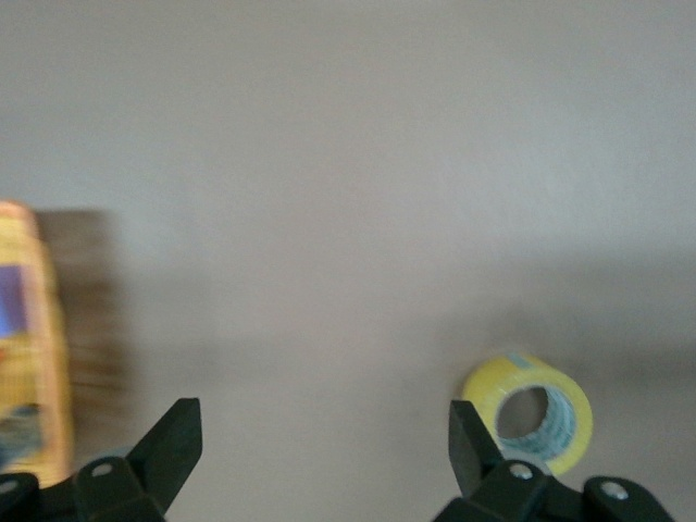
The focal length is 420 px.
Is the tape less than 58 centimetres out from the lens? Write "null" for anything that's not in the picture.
yep
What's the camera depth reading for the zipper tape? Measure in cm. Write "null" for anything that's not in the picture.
null
